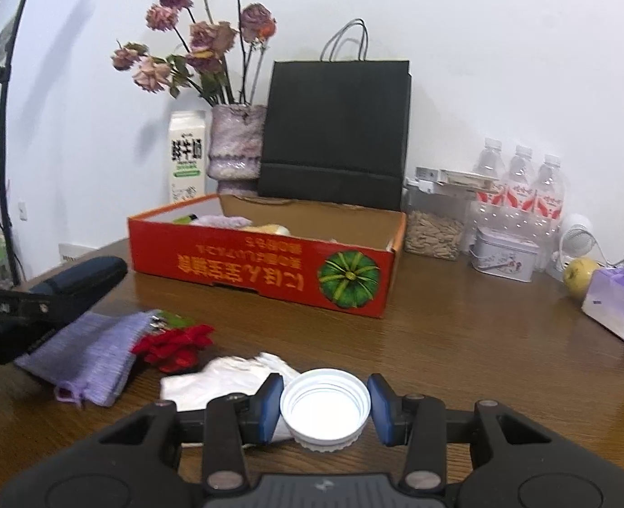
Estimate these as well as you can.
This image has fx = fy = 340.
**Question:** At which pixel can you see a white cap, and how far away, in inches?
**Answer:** (325, 410), 4.5 inches

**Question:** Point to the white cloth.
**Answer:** (221, 383)

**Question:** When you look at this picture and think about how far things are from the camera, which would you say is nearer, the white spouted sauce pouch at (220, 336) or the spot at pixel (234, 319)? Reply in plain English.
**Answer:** I'd need a view that shows the white spouted sauce pouch, and this one doesn't.

